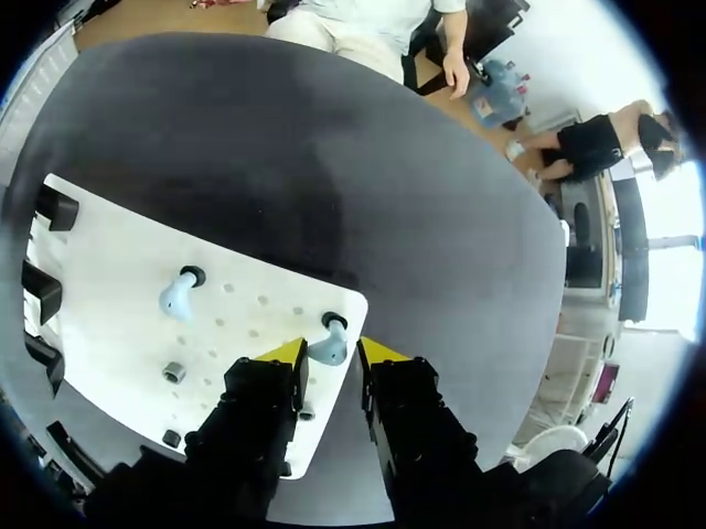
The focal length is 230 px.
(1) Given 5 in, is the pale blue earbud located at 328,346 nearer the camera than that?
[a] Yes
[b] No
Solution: [a] Yes
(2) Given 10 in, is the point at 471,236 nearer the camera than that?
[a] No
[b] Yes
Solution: [b] Yes
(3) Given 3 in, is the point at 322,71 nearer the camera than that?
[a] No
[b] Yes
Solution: [a] No
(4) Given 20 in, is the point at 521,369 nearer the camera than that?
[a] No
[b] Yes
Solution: [b] Yes
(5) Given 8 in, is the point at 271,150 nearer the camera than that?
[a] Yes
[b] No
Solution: [a] Yes
